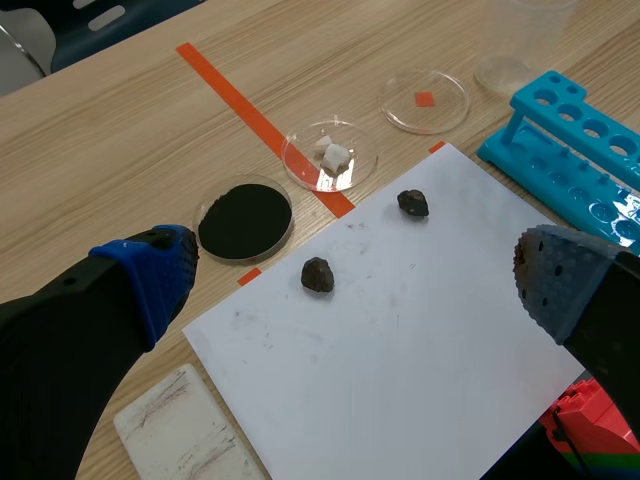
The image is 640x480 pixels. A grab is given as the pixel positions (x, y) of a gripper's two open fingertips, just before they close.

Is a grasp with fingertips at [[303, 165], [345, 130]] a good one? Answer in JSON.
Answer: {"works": true}

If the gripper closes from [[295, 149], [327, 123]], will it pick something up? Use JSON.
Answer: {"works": false, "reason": "misses"}

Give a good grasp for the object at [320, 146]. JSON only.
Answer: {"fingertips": [[313, 170], [345, 142]]}

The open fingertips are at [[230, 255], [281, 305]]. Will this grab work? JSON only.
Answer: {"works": false, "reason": "misses"}

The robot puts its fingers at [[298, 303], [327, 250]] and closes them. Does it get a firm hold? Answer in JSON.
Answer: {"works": true}

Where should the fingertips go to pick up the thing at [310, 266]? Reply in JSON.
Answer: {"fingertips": [[288, 283], [345, 274]]}

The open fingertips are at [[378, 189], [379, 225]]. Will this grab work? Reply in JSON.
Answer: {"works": false, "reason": "misses"}

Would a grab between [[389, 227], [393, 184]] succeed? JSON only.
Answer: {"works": false, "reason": "slips"}

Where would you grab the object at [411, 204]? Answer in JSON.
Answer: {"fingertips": [[394, 223], [429, 189]]}

